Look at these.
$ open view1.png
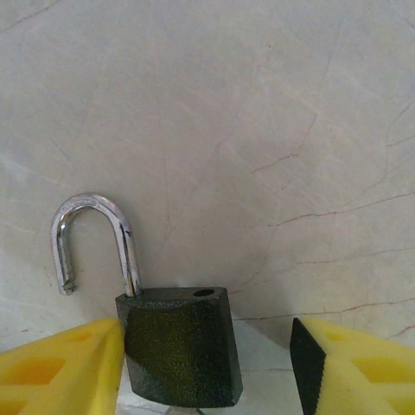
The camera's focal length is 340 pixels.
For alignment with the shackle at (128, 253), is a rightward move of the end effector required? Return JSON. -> {"estimate": false}
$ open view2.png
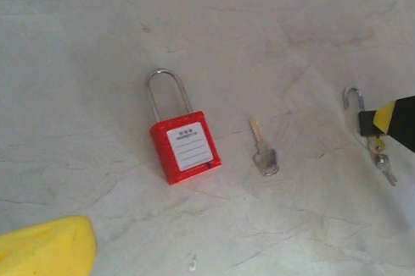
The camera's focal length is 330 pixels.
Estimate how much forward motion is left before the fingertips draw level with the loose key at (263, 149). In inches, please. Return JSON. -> {"estimate_in": 7.3}
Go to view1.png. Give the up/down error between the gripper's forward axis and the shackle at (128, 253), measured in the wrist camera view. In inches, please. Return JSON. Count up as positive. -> {"up_in": 0.7}
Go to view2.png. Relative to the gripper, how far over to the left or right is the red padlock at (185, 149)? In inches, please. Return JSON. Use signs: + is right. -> {"right_in": -2.1}
